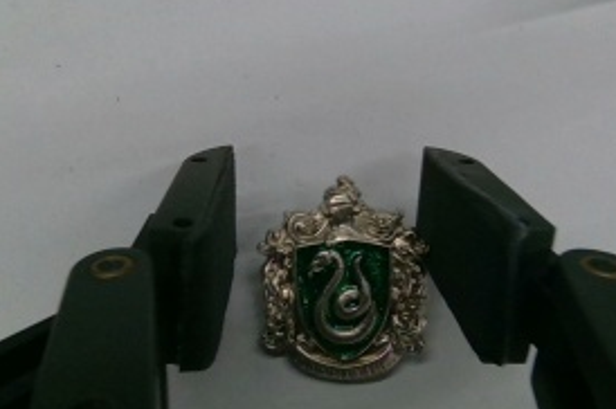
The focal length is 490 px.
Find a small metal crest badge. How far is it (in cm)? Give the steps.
Location: (342, 270)
Edges: (264, 278), (423, 278)
Size in the image = 423 - 264 = 159 px
Actual size ≈ 3.0 cm
Depth = focal length · actual size / size in the image = 490 · 3.0 / 159 = 9.2 cm
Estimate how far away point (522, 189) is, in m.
0.116
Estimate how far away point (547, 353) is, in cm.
6.9
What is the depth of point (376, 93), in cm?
12.4
